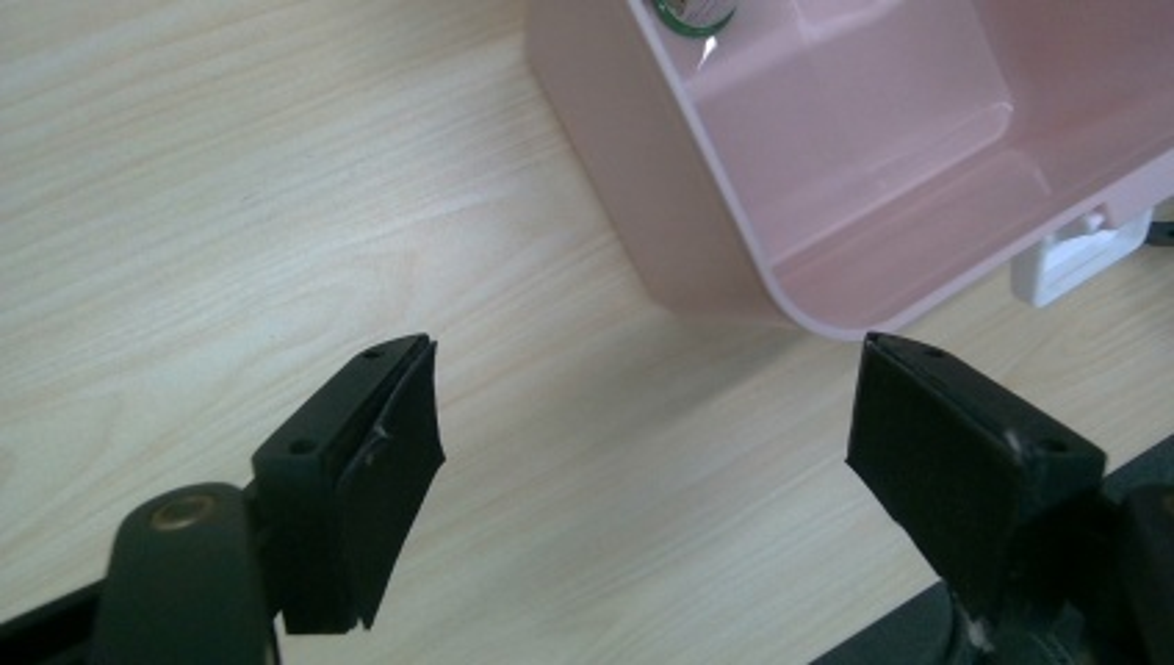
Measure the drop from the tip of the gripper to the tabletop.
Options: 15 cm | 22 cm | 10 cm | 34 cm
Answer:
15 cm
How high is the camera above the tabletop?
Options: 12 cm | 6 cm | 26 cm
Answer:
26 cm
